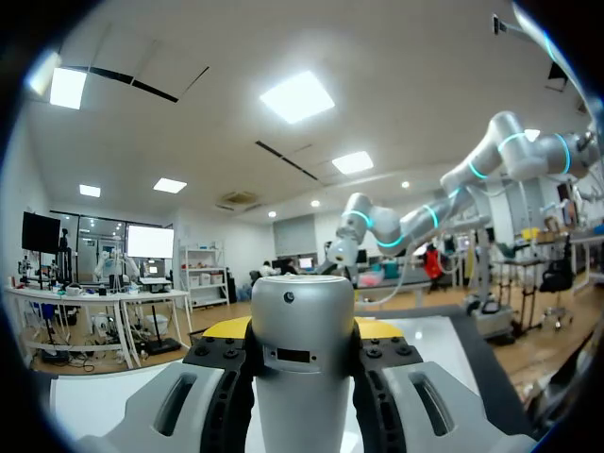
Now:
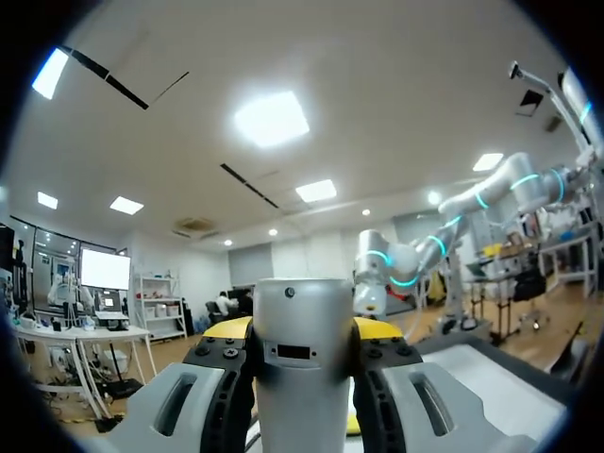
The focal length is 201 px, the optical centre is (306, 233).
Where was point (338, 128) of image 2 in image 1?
[363, 101]
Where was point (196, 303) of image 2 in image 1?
[240, 272]
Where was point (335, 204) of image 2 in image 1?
[372, 175]
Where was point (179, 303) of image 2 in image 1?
[223, 272]
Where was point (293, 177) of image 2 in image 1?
[327, 150]
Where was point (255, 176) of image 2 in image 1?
[290, 151]
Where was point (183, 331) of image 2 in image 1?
[226, 299]
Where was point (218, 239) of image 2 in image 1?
[262, 211]
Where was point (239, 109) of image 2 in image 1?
[262, 93]
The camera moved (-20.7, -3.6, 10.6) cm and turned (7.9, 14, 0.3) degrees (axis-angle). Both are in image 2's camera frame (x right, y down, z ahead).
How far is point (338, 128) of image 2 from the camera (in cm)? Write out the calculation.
Same point in image 1: (363, 101)
Lens distortion: too large to triangulate
Depth by eye ≈ 203.3 cm
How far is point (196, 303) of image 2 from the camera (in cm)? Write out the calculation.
Same point in image 1: (240, 272)
Lens distortion: too large to triangulate
Depth by eye ≈ 462.9 cm
